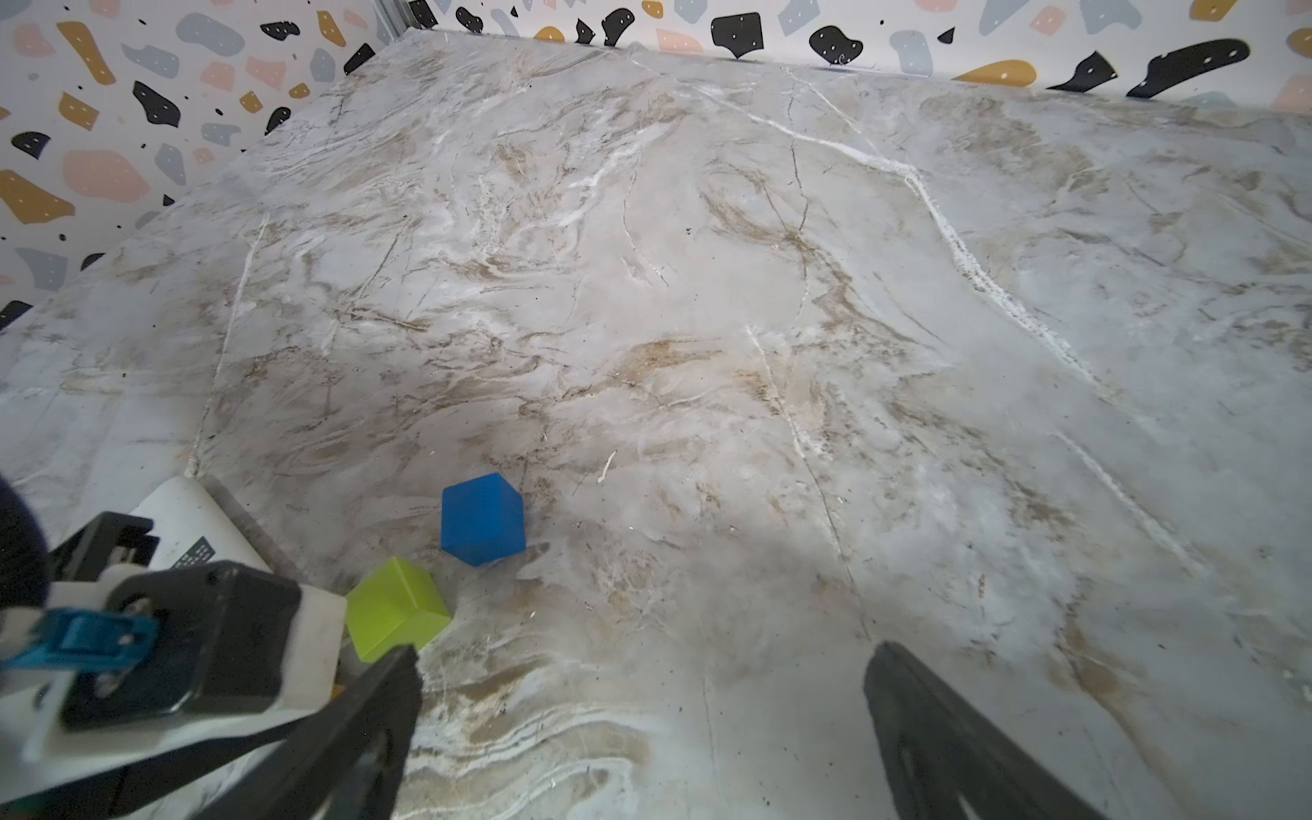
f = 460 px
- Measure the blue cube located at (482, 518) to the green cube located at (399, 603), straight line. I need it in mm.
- 48 mm.
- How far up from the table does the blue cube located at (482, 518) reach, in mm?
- 30 mm.
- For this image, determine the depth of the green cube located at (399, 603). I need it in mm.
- 205 mm.
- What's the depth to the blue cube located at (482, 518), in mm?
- 217 mm.
